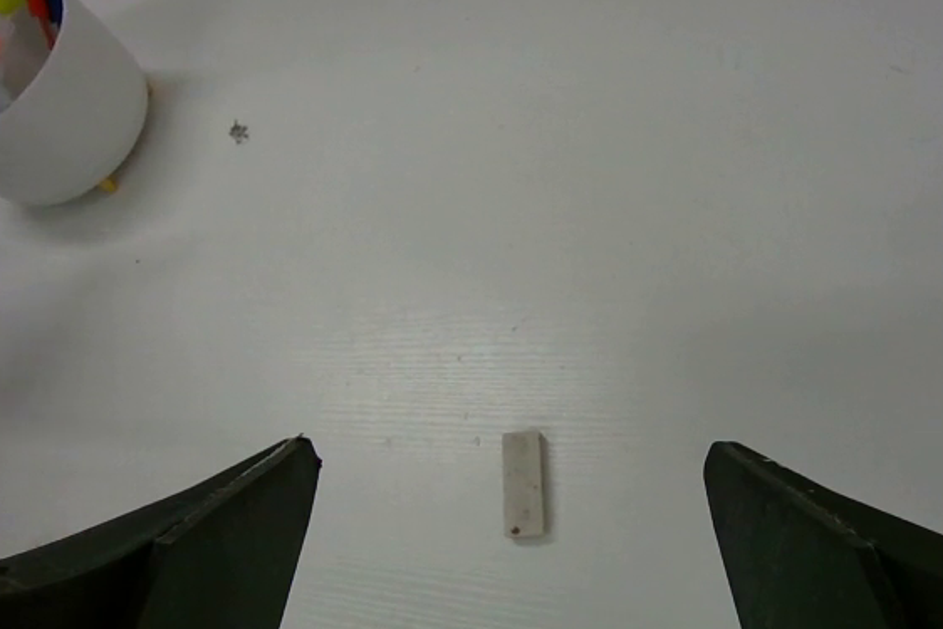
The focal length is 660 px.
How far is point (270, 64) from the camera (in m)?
0.495
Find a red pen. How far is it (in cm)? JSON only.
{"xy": [39, 14], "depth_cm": 42.2}
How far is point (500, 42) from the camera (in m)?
0.448
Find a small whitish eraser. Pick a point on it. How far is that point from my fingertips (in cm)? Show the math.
Where the fingertips would meet: at (506, 455), depth: about 14.9 cm
Small whitish eraser: at (524, 483), depth: about 34.1 cm
Forward = object depth - fingertip depth = 34.1 - 14.9 = 19.2 cm
Right of the fingertips: about 0.9 cm
Down from the fingertips: about 4.1 cm
Distance = sqrt(forward^2 + right^2 + down^2) = sqrt(19.2^2 + 0.9^2 + 4.1^2) = 19.7 cm
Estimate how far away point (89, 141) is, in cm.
44.9
